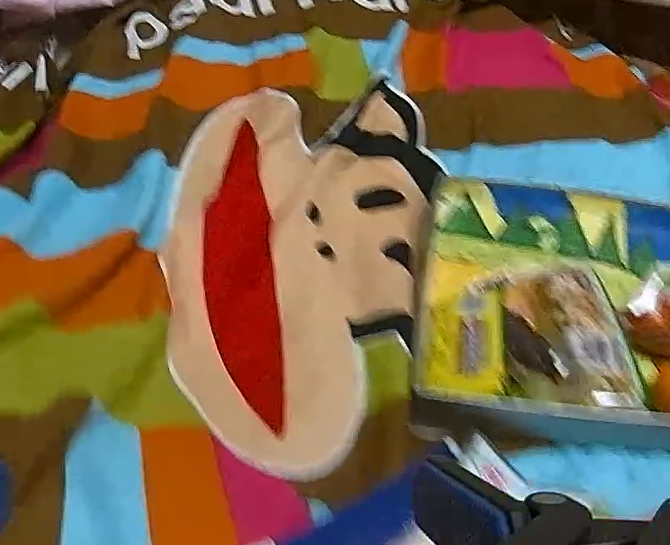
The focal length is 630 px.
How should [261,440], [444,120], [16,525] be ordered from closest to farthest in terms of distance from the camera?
[16,525] < [261,440] < [444,120]

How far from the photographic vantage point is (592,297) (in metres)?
0.41

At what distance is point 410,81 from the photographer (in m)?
0.59

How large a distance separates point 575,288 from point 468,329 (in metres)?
0.09

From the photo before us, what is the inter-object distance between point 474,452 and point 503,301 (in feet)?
0.45

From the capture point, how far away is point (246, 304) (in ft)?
1.31

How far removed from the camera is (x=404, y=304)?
0.41 metres

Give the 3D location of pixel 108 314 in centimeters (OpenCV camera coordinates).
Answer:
(-13.2, 2.4, 35.0)

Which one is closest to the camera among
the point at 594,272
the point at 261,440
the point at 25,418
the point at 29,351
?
the point at 25,418

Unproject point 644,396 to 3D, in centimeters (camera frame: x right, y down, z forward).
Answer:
(19.6, 7.3, 35.4)

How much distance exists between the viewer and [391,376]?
0.37m

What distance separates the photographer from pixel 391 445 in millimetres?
332

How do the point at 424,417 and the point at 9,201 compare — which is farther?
the point at 9,201

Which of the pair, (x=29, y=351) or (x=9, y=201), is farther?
(x=9, y=201)

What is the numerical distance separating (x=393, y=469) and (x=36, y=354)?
196 millimetres

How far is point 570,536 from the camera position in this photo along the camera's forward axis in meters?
0.08

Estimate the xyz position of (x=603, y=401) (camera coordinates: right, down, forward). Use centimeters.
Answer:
(16.2, 7.2, 34.3)

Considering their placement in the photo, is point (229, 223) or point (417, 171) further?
point (417, 171)

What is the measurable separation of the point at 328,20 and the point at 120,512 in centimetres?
51.3

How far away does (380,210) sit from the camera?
1.565ft

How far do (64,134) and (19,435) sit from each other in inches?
12.18

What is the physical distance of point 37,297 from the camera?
324 mm

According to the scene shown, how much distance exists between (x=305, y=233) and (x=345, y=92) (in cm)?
18.3
